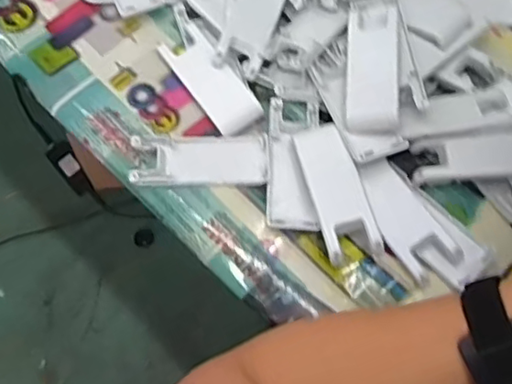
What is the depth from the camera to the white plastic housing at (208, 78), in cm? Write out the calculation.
Edges: (189, 22), (263, 116)
Physical span parallel to the image plane ≈ 9.8 cm
Span in the image = √((263 - 189)² + (116 - 22)²) = 120 px
Focal length ≈ 600 px
Distance from the camera = focal length × physical span / span in the image = 600 × 9.8 / 120 = 49.0 cm
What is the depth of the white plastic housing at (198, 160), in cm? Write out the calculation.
Edges: (129, 172), (267, 170)
Physical span parallel to the image plane ≈ 10.7 cm
Span in the image = √((267 - 129)² + (172 - 170)²) = 138 px
Distance from the camera = focal length × physical span / span in the image = 600 × 10.7 / 138 = 46.5 cm
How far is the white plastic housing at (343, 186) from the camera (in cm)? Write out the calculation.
Edges: (331, 123), (372, 251)
Physical span parallel to the image plane ≈ 10.0 cm
Span in the image = √((372 - 331)² + (251 - 123)²) = 134 px
Distance from the camera = focal length × physical span / span in the image = 600 × 10.0 / 134 = 44.8 cm
